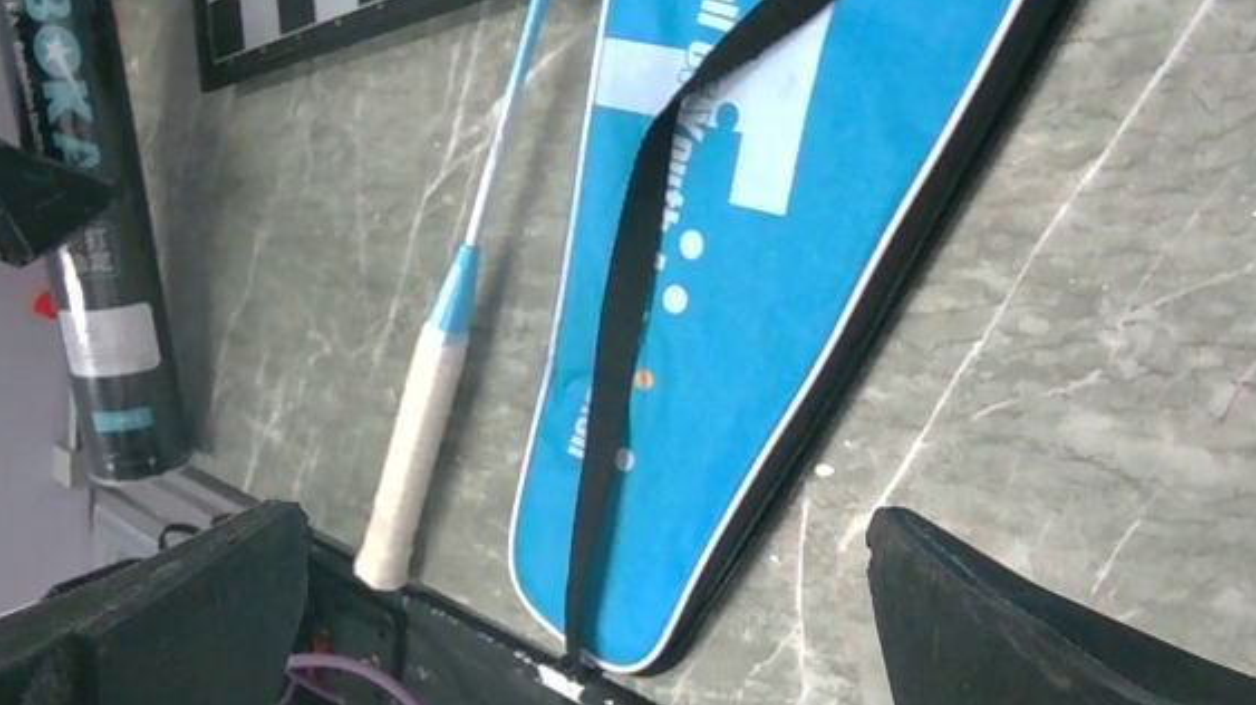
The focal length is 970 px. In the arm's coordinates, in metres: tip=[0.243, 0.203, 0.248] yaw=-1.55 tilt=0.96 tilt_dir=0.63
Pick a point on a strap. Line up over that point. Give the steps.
Strap: at (625, 311)
Where the gripper would land: (1047, 382)
Offset right in the picture ≈ -0.171 m
Offset up in the picture ≈ 0.020 m
Picture right, in the arm's axes = (cos(yaw), sin(yaw)) = (cos(-1.55), sin(-1.55)) = (0.021, -1.000)
Picture up, in the arm's axes = (-sin(yaw), cos(yaw)) = (1.000, 0.021)
Move = offset right * picture right + offset up * picture up = -0.171 * (0.021, -1.000) + 0.020 * (1.000, 0.021) = (0.016, 0.171) m
Target = tip + move = (0.243, 0.203) + (0.016, 0.171) = (0.259, 0.374) m
Length of the move = sqrt(0.016^2 + 0.171^2) = 0.172 m
Lined up before the move (within 0.02 m)? 0.172 >= 0.02, so no
